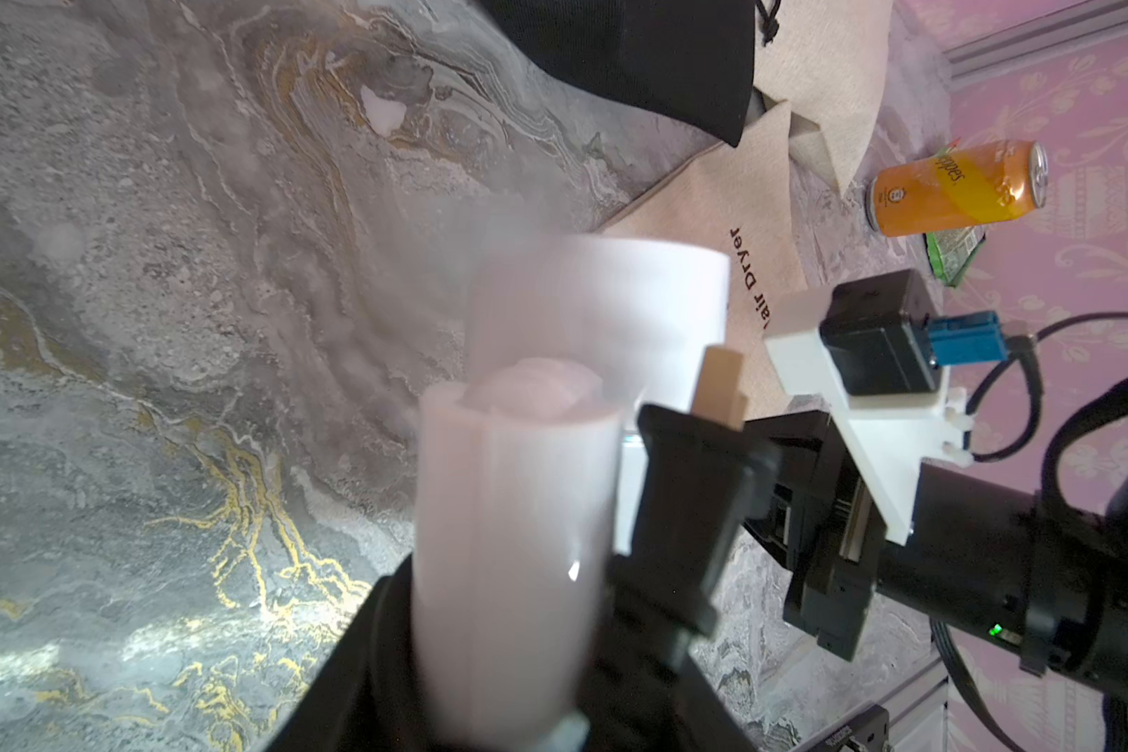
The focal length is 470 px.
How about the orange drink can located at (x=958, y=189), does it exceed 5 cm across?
Yes.
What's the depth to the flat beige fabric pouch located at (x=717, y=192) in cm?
~34.6 cm.
